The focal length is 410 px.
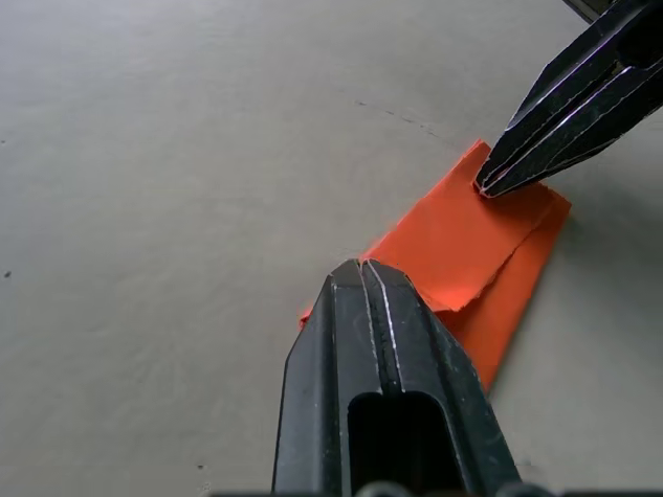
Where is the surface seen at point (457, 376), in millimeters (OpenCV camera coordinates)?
(19, 20, 63)

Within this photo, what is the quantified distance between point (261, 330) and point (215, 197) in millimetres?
40

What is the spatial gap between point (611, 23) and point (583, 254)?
2.69 inches

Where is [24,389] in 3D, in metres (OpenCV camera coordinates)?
(-0.062, 0.029, 0.082)

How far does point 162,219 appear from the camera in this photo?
4.18 inches

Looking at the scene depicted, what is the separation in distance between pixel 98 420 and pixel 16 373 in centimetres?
2.0

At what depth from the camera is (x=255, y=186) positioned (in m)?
0.119

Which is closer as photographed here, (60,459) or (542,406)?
(60,459)

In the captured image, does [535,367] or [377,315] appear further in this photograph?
[535,367]

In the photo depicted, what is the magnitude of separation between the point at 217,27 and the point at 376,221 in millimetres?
99

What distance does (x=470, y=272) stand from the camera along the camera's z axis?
0.383ft

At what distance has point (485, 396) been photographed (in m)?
0.062

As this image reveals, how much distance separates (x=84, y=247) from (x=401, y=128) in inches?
4.17

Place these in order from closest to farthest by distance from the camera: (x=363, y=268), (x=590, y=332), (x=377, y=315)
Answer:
(x=377, y=315)
(x=363, y=268)
(x=590, y=332)

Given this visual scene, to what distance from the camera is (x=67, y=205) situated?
10.2 cm

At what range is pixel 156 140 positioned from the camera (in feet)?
0.390

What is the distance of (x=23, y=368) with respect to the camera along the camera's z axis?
84 mm

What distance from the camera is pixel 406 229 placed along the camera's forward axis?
122 millimetres

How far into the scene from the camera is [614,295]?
0.126m

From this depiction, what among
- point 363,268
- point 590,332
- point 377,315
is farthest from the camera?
point 590,332

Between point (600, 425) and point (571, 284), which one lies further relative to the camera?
point (571, 284)

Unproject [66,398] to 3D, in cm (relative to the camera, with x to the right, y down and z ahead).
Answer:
(-5.4, 3.0, 8.3)

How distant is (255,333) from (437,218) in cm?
6.5
